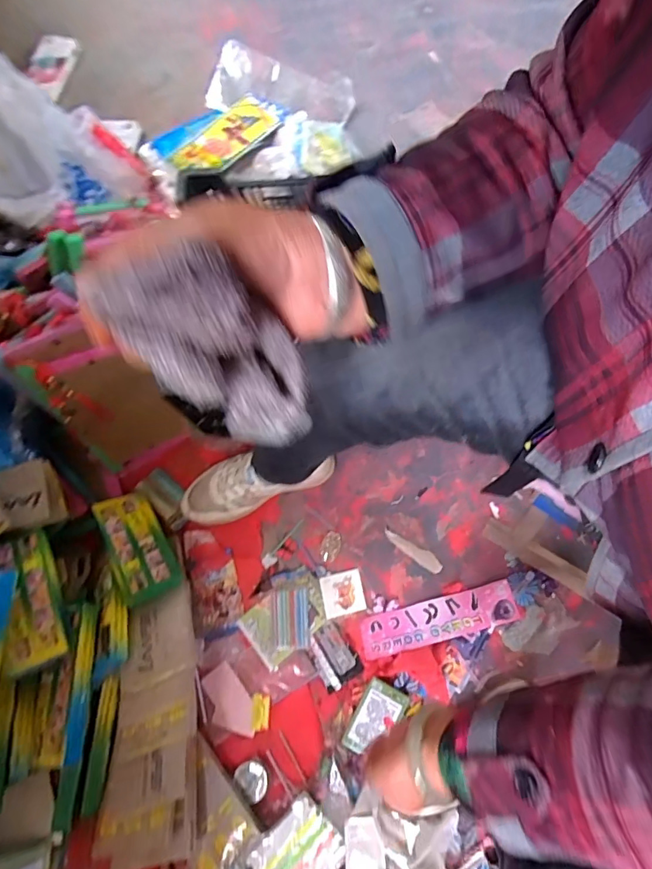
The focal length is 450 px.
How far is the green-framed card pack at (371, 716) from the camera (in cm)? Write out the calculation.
Edges: (394, 687), (355, 754)
Actual span ≈ 10.8 cm
Span in pixels = √((394 - 355)² + (754 - 687)²) = 78 px
Depth = focal length · actual span / span in pixels = 450 · 10.8 / 78 = 62.3 cm
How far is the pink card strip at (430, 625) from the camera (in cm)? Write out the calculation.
Edges: (361, 641), (516, 600)
Actual span ≈ 23.8 cm
Span in pixels = √((516 - 361)² + (641 - 600)²) = 160 px
Depth = focal length · actual span / span in pixels = 450 · 23.8 / 160 = 66.9 cm
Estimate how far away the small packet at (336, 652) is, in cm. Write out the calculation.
Edges: (314, 631), (349, 681)
Actual span ≈ 8.9 cm
Span in pixels = √((349 - 314)² + (681 - 631)²) = 61 px
Depth = focal length · actual span / span in pixels = 450 · 8.9 / 61 = 65.7 cm
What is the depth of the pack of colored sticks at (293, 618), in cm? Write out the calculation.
Edges: (290, 587), (292, 651)
Actual span ≈ 9.5 cm
Span in pixels = √((292 - 290)² + (651 - 587)²) = 64 px
Depth = focal length · actual span / span in pixels = 450 · 9.5 / 64 = 66.8 cm
